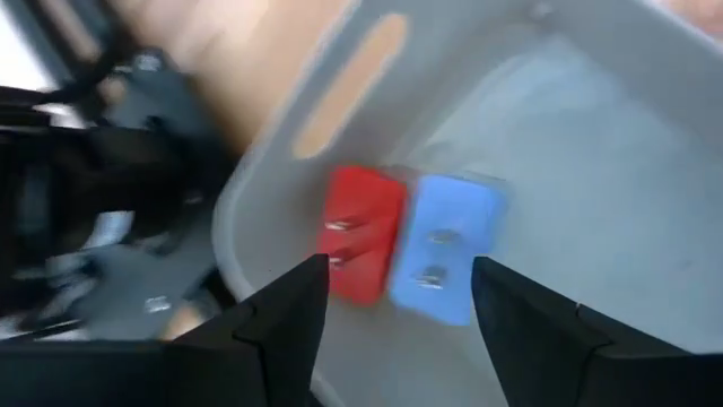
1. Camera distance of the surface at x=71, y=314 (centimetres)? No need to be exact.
26 cm or so.
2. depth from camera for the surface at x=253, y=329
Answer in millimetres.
About 62 mm.
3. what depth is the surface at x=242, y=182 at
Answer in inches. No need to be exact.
I'd say 5 in.
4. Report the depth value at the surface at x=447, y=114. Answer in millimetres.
It's roughly 168 mm from the lens.
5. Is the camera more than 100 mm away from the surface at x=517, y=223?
yes
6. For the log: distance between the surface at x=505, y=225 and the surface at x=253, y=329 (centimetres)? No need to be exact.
About 13 cm, straight-line.
